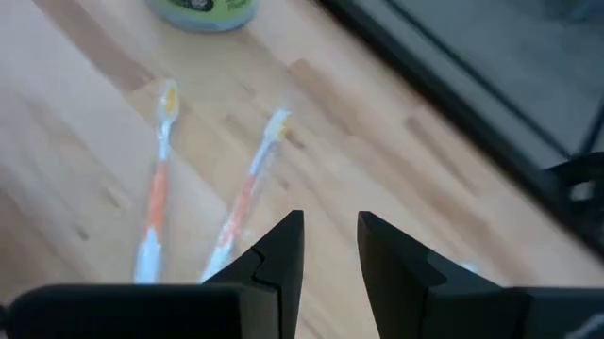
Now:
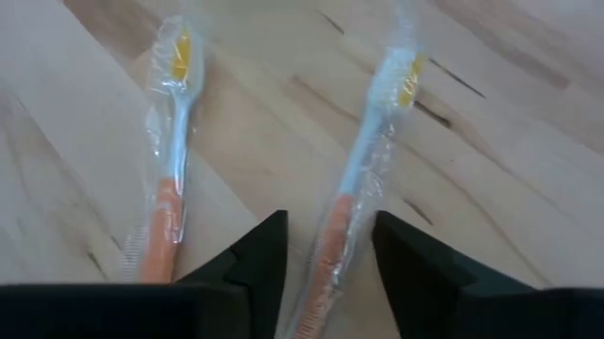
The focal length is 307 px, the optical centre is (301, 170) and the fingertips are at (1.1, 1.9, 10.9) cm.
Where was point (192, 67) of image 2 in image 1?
[174, 107]
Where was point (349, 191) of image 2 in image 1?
[253, 174]
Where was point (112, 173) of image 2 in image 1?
[123, 157]
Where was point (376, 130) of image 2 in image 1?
[267, 148]
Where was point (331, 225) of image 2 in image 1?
[243, 189]
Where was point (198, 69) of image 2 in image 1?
[177, 107]
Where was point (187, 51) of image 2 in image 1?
[173, 98]
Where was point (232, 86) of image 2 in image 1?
[192, 115]
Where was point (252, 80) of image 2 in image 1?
[204, 114]
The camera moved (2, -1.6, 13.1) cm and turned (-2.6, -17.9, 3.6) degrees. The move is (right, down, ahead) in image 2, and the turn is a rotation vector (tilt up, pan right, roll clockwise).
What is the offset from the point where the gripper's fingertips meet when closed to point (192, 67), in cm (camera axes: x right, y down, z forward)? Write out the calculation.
In image 1: (174, 107)
Lens distortion: small
Corrected for the turn = (174, 107) rotated by (2.6, 17.9, -3.6) degrees = (272, 102)
Disparity in x = 272 − 192 = 80 px
Pixels from centre = 272 − 301 = -29 px
Depth = (focal length × move right − pixels from centre × move ahead) / disparity = (307 × 2 − (-29) × 13.1) / 80 = (614 − (-379.9)) / 80 = 993.9 / 80 = 12.4 cm
Right of the camera = (x − centre x) × depth / focal length = (192 − 301) × 12.4 / 307 = -4.4 cm
Down from the camera = (y − centre y) × depth / focal length = (67 − 170) × 12.4 / 307 = -4.2 cm
From the fingertips = (right, down, depth) − fingertips = (-4.4, -4.2, 12.4) − (1.1, 1.9, 10.9) = (-5.5, -6.1, 1.5) cm
Between the fingers? no
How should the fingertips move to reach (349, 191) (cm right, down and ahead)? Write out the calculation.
In image 1: (253, 174)
Lens distortion: small
Corrected for the turn = (253, 174) rotated by (2.6, 17.9, -3.6) degrees = (350, 160)
Disparity in y = 160 − 191 = -31 px
Pixels from centre = 160 − 170 = -10 px
Depth = (focal length × move down − pixels from centre × move ahead) / disparity = (307 × (-1.6) − (-10) × 13.1) / (-31) = (-491.2 − (-131)) / (-31) = -360.2 / (-31) = 11.6 cm
Right of the camera = (x − centre x) × depth / focal length = (349 − 301) × 11.6 / 307 = 1.8 cm
Down from the camera = (y − centre y) × depth / focal length = (191 − 170) × 11.6 / 307 = 0.8 cm
From the fingertips = (right, down, depth) − fingertips = (1.8, 0.8, 11.6) − (1.1, 1.9, 10.9) = (0.7, -1.1, 0.7) cm
Between the fingers? maybe
